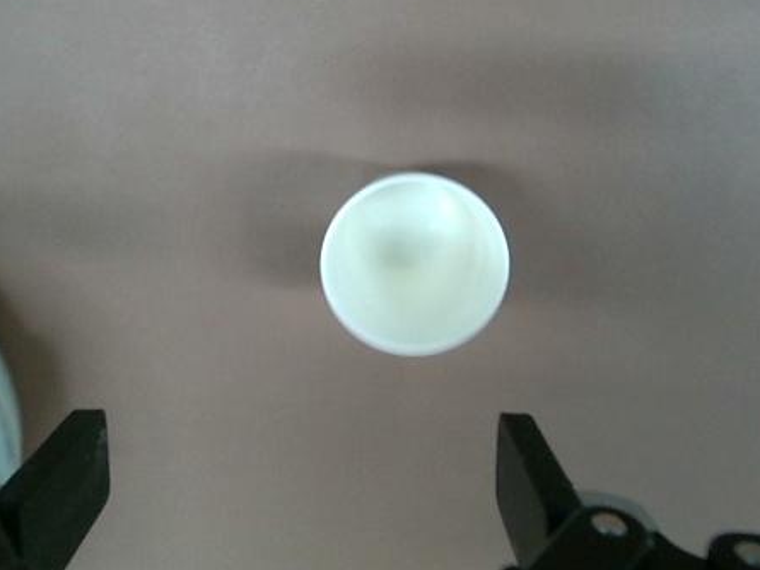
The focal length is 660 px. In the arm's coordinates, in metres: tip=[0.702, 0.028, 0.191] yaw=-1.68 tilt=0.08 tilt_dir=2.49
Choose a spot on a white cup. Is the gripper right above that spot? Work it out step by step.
White cup: at (415, 250)
Spot straight below the gripper: (329, 307)
Gap right in the picture: about 0.042 m
Gap up in the picture: about 0.004 m
Picture right, in the arm's axes = (cos(yaw), sin(yaw)) = (cos(-1.68), sin(-1.68)) = (-0.109, -0.994)
Picture up, in the arm's axes = (-sin(yaw), cos(yaw)) = (0.994, -0.109)
Move = gap right * picture right + gap up * picture up = 0.042 * (-0.109, -0.994) + 0.004 * (0.994, -0.109) = (-0.001, -0.042) m
New position = tip + move = (0.702, 0.028) + (-0.001, -0.042) = (0.701, -0.014) m
Distance to move = sqrt((-0.001)^2 + (-0.042)^2) = 0.042 m
Lined up (within 0.02 m)? 0.042 >= 0.02, so no
